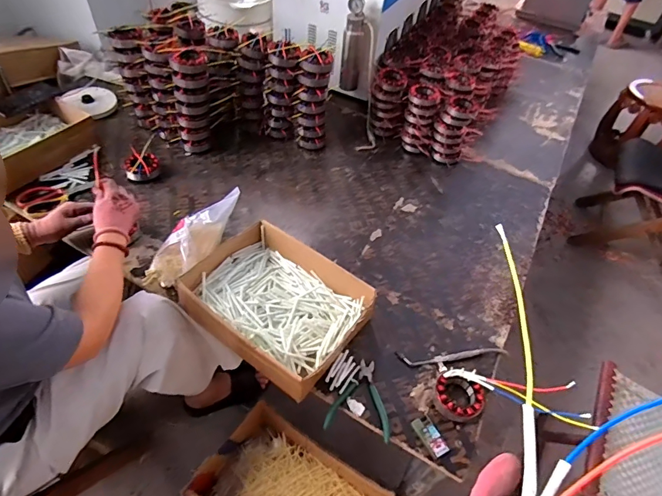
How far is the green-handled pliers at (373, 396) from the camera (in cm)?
75.7
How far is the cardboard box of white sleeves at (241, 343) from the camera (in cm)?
83.6
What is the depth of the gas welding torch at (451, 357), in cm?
83.4
